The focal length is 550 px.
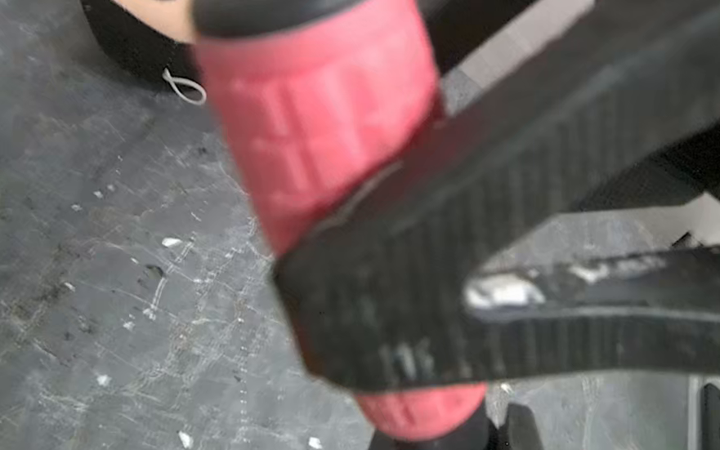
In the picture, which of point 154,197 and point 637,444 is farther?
point 637,444

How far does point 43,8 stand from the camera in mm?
408

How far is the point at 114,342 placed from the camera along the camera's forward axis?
0.302 metres

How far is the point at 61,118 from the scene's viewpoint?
363 millimetres

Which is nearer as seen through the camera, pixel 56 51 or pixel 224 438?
pixel 224 438

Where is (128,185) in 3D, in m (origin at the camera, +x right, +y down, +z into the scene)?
(-0.133, -0.025, 0.355)

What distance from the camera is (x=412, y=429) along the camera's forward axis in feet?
0.249

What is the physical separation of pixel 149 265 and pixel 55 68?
0.150m

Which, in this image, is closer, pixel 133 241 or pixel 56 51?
pixel 133 241

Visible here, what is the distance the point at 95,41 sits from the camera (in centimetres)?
41.0

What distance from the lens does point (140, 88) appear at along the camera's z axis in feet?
1.318

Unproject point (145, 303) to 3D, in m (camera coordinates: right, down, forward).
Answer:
(-0.107, 0.035, 0.318)

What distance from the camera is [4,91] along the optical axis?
14.10 inches

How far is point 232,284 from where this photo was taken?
1.125 ft

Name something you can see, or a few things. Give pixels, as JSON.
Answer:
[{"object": "screwdriver", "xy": [318, 97]}]

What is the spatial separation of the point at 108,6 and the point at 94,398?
21.1 centimetres

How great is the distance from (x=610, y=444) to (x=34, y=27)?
47.5cm

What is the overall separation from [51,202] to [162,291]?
0.247 ft
